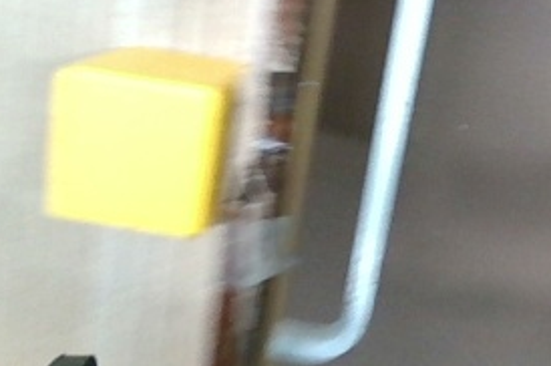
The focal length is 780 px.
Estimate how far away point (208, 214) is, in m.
0.247
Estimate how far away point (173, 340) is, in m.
0.309
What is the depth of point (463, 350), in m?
0.416
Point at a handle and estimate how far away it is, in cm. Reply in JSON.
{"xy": [304, 342], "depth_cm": 26.7}
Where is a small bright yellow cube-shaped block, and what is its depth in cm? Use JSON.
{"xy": [139, 119], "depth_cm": 24.0}
